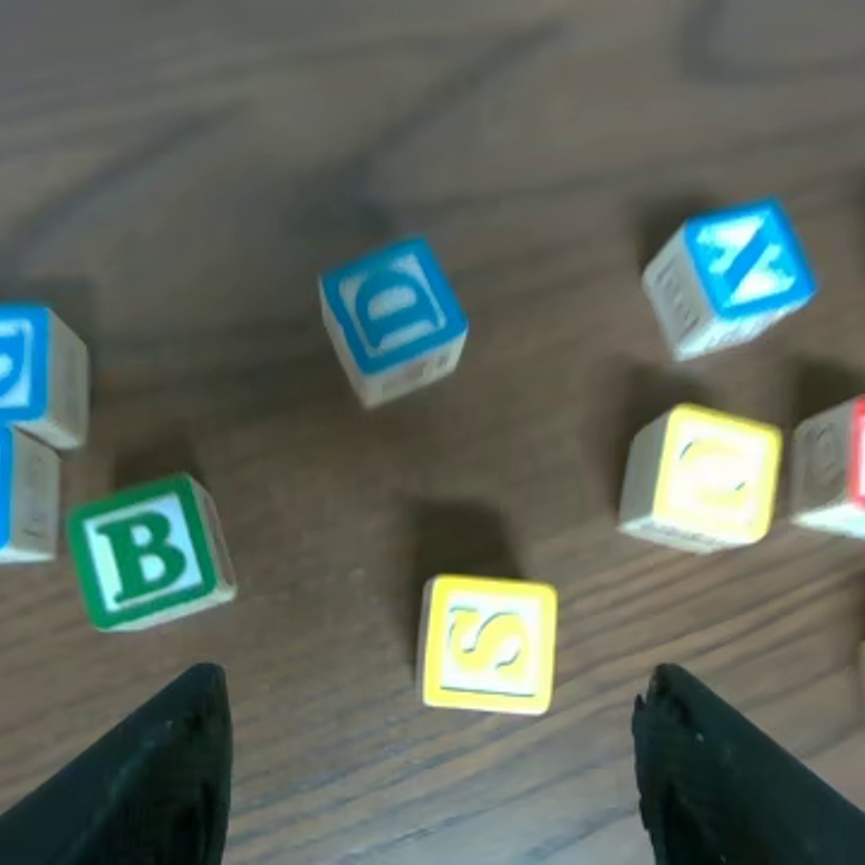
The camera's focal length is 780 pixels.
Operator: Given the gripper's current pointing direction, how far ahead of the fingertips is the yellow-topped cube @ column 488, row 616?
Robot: approx. 7.6 centimeters
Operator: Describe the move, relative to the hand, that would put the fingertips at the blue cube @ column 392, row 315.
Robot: left: 0.9 centimeters / up: 1.1 centimeters / forward: 12.2 centimeters
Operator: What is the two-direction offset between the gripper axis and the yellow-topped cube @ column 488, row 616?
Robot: right: 1.5 centimeters / down: 4.8 centimeters
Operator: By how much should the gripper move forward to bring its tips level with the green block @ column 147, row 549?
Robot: approx. 8.0 centimeters
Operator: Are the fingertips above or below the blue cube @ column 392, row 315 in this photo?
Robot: below
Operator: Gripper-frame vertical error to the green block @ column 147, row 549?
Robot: down: 3.2 centimeters
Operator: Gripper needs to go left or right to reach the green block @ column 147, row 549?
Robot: left
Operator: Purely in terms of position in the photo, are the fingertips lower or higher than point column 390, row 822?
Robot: higher
